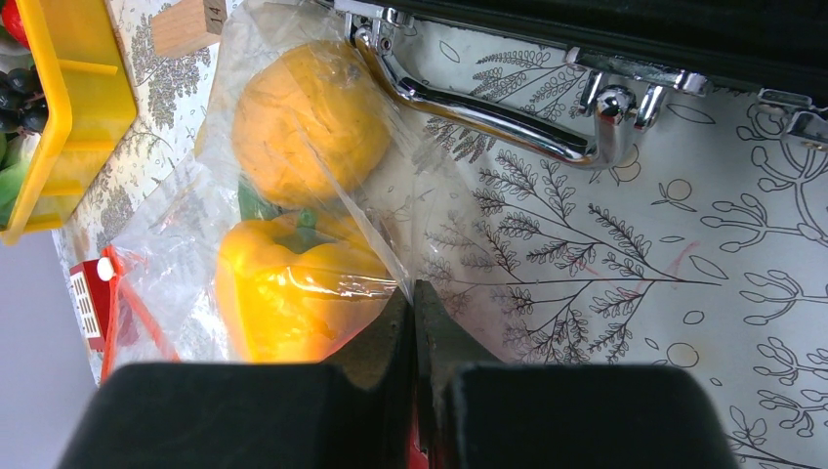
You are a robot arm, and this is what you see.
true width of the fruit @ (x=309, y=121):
67 mm.
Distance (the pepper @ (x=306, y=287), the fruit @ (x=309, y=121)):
66 mm.
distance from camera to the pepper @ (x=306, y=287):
160 mm.
